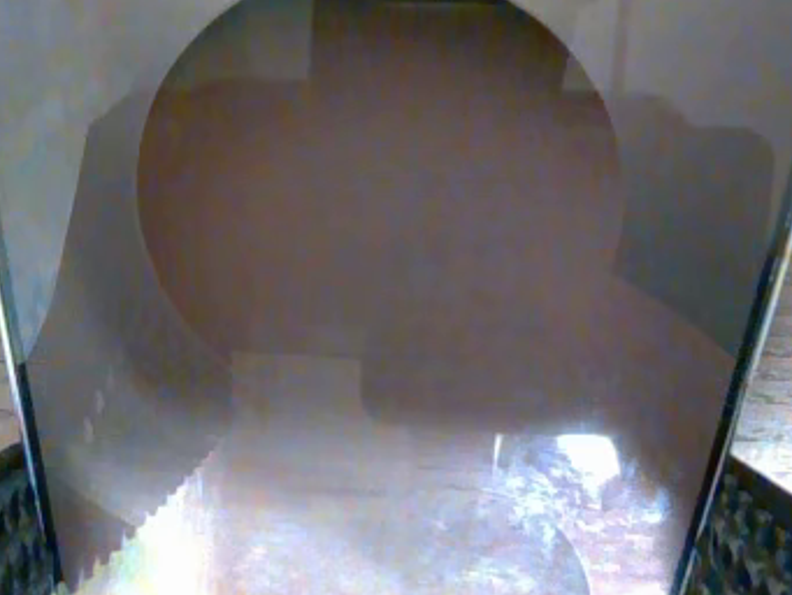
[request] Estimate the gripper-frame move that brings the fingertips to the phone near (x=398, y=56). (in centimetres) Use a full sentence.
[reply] In the tool frame, the phone is offset from the fingertips by 0.2 cm right, 5.6 cm up and 0.3 cm back.
